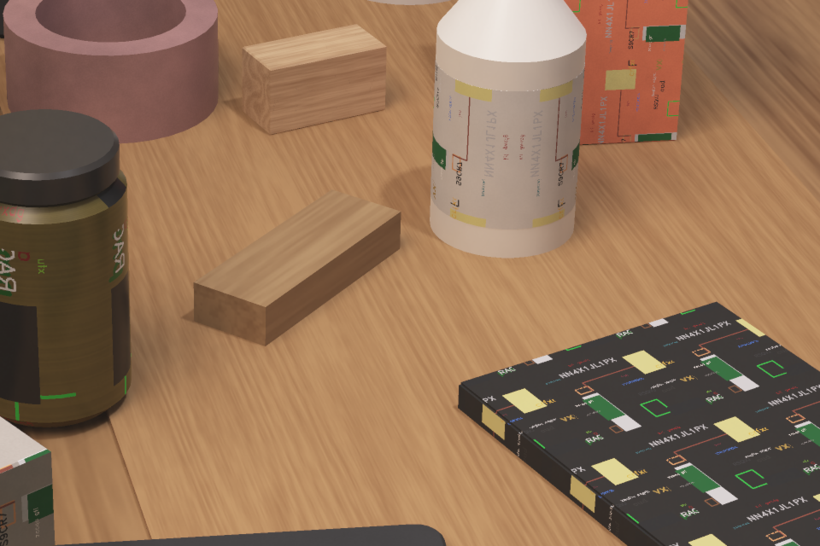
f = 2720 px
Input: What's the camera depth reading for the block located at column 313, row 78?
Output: Approx. 1.36 meters.
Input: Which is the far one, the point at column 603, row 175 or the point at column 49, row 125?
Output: The point at column 603, row 175.
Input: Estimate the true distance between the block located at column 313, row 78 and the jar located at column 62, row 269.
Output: Approx. 0.31 meters.
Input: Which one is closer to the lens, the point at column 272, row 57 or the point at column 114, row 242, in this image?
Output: The point at column 114, row 242.
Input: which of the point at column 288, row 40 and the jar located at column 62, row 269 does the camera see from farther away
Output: The point at column 288, row 40.
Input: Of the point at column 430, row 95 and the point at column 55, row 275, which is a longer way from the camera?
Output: The point at column 430, row 95.
